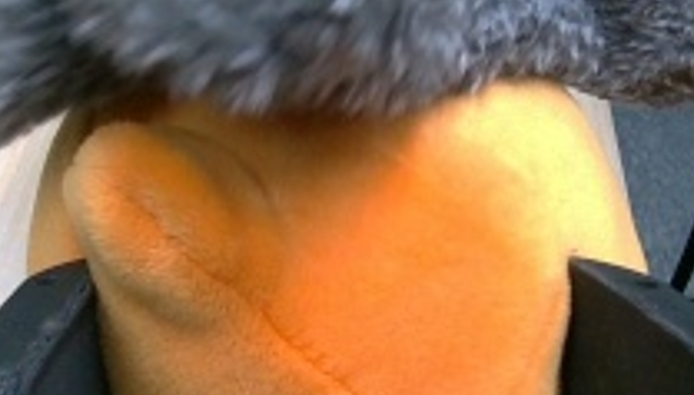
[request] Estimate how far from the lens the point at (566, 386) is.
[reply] 95 mm
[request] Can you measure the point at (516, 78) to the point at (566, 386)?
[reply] 47 mm
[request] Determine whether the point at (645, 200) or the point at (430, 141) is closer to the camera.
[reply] the point at (430, 141)
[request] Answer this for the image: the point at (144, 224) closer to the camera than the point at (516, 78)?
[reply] yes
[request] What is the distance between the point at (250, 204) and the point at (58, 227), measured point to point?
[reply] 26 mm
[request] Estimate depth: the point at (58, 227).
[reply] 93 mm
